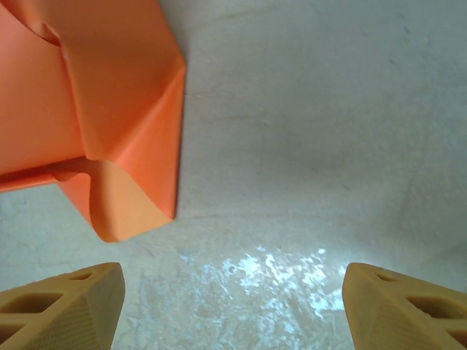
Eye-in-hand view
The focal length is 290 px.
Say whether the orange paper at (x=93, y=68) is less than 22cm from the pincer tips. yes
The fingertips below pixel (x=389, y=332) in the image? no
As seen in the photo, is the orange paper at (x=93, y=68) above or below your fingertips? above
